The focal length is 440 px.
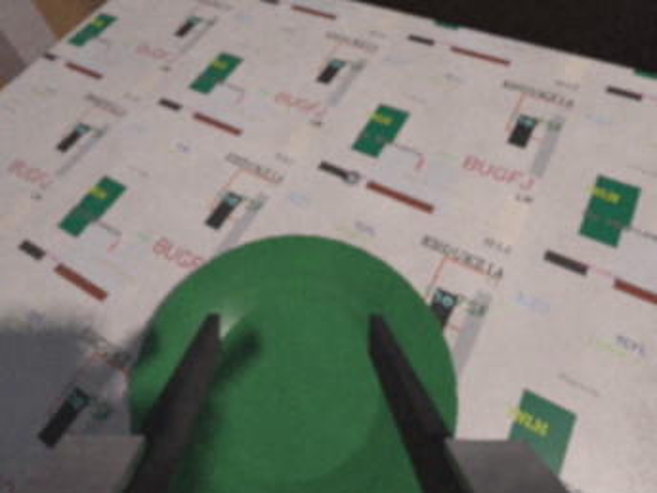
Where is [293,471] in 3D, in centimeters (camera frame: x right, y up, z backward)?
(-1.9, -11.4, -22.8)

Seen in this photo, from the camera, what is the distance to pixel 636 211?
299 mm

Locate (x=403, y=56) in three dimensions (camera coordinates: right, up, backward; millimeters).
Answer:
(63, 165, -379)

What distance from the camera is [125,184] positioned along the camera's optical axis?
12.78 inches

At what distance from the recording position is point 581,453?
0.769 feet

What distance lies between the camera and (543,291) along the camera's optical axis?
0.902 feet

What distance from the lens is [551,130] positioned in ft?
1.093

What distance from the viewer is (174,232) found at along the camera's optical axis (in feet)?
0.993

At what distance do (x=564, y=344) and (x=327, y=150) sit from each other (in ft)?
0.649

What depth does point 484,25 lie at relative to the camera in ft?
1.859

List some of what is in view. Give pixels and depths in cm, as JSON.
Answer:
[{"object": "plate", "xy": [295, 407], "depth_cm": 24.2}]

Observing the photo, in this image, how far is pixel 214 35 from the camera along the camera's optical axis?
0.406 metres

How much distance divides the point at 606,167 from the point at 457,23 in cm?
35.6
